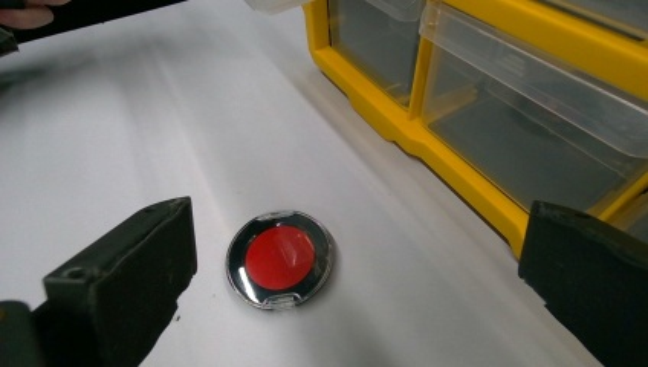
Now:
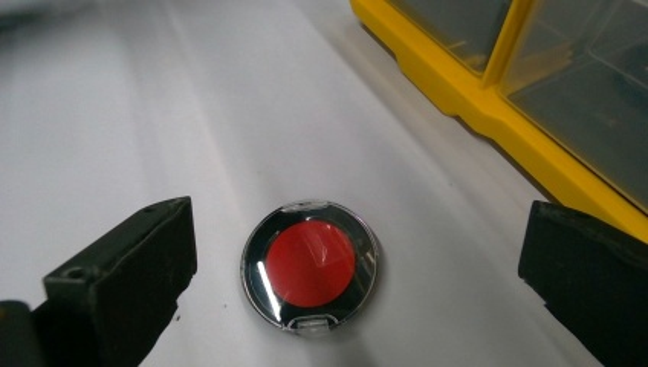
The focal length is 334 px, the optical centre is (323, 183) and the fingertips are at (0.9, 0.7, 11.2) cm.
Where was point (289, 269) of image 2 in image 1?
[263, 262]
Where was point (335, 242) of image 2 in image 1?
[299, 241]
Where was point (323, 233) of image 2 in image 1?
[289, 235]
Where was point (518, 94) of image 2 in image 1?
[436, 123]
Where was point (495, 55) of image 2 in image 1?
[415, 95]
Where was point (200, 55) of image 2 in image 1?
[188, 99]
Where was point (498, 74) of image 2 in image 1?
[419, 108]
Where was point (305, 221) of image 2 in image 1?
[276, 227]
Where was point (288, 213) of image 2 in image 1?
[262, 221]
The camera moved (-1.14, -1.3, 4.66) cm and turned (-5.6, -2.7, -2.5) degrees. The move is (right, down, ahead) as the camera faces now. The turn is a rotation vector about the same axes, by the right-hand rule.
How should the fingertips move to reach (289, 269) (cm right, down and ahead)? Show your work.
Match in image 1: (263, 262)
Lens distortion: small
Corrected for the turn = (263, 262) rotated by (5.6, 2.7, 2.5) degrees = (277, 225)
Disparity in y = 225 − 269 = -44 px
Pixels from centre = 225 − 183 = 42 px
Depth = (focal length × move down − pixels from centre × move ahead) / disparity = (334 × (-1.3) − 42 × 4.66) / (-44) = (-434.2 − 195.72) / (-44) = -629.92 / (-44) = 14.3 cm
Right of the camera = (x − centre x) × depth / focal length = (289 − 323) × 14.3 / 334 = -1.5 cm
Down from the camera = (y − centre y) × depth / focal length = (269 − 183) × 14.3 / 334 = 3.7 cm
From the fingertips = (right, down, depth) − fingertips = (-1.5, 3.7, 14.3) − (0.9, 0.7, 11.2) = (-2.4, 3.0, 3.1) cm
Between the fingers? no
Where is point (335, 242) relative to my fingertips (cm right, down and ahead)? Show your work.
Match in image 1: (299, 241)
Lens distortion: small
Corrected for the turn = (299, 241) rotated by (5.6, 2.7, 2.5) degrees = (313, 207)
Disparity in y = 207 − 242 = -35 px
Pixels from centre = 207 − 183 = 24 px
Depth = (focal length × move down − pixels from centre × move ahead) / disparity = (334 × (-1.3) − 24 × 4.66) / (-35) = (-434.2 − 111.84) / (-35) = -546.04 / (-35) = 15.6 cm
Right of the camera = (x − centre x) × depth / focal length = (335 − 323) × 15.6 / 334 = 0.6 cm
Down from the camera = (y − centre y) × depth / focal length = (242 − 183) × 15.6 / 334 = 2.8 cm
From the fingertips = (right, down, depth) − fingertips = (0.6, 2.8, 15.6) − (0.9, 0.7, 11.2) = (-0.3, 2.1, 4.4) cm
Between the fingers? no
